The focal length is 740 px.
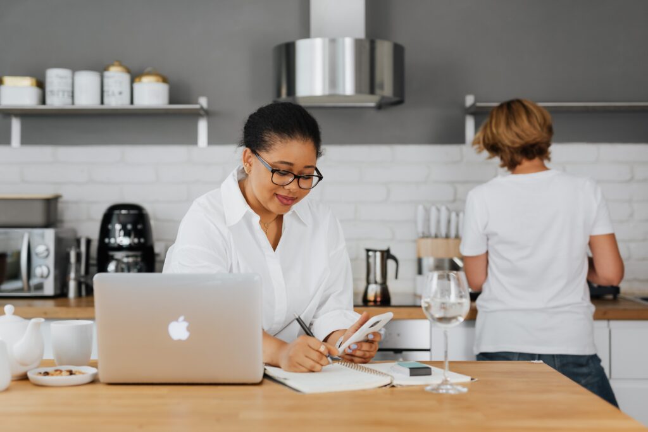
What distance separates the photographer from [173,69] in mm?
3482

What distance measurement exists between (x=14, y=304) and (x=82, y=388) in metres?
1.61

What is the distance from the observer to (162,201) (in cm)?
347

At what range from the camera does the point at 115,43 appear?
3488 mm

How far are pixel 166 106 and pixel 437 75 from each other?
1253mm

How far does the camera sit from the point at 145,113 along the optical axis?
344 centimetres

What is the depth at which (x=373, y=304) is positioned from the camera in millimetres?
2988

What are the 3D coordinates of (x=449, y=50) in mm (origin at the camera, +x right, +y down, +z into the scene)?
(589, -778, 3461)

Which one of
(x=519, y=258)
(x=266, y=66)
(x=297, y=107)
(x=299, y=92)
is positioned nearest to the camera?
(x=297, y=107)

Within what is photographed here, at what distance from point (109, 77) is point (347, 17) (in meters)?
1.08

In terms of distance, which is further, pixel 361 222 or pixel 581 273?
pixel 361 222

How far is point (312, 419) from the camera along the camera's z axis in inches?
48.2

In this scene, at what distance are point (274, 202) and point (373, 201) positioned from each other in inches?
61.7

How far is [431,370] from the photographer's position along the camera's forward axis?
1555mm

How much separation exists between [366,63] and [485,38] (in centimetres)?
82

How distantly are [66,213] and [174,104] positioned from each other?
0.72 metres

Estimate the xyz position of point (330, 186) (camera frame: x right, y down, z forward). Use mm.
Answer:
(31, -139, 3455)

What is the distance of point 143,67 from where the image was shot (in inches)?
137

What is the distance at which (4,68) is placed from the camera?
348 centimetres

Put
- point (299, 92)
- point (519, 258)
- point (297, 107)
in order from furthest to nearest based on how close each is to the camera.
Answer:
point (299, 92) → point (519, 258) → point (297, 107)

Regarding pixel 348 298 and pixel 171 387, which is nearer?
pixel 171 387

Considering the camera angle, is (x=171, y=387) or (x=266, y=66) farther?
(x=266, y=66)

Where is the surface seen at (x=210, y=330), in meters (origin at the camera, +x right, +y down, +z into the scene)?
(-0.22, 0.22, 1.42)
